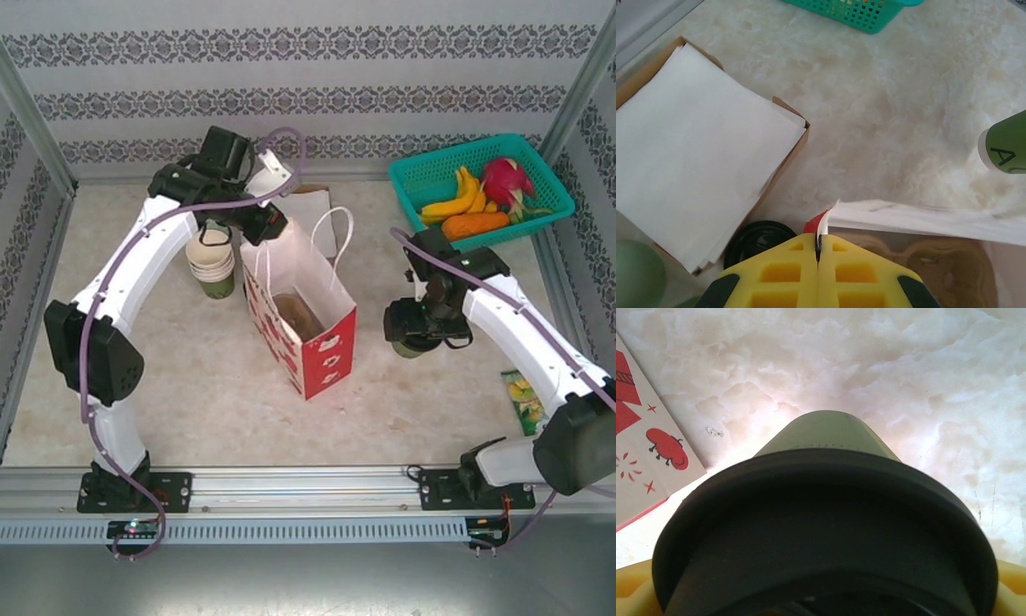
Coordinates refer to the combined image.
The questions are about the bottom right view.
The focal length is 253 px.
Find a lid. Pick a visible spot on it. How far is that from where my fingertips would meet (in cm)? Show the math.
Where the fingertips would meet: pixel (822, 560), depth ≈ 9.3 cm
Lid: pixel (821, 520), depth ≈ 5.5 cm
Forward = object depth - fingertip depth = 5.5 - 9.3 = -3.8 cm
Right of the fingertips ≈ -0.1 cm
Down from the fingertips ≈ -2.3 cm
Distance = √(forward² + right² + down²) = √((-3.8)² + (-0.1)² + (-2.3)²) = 4.4 cm
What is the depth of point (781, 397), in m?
0.210
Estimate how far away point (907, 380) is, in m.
0.201
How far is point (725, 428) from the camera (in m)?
0.220
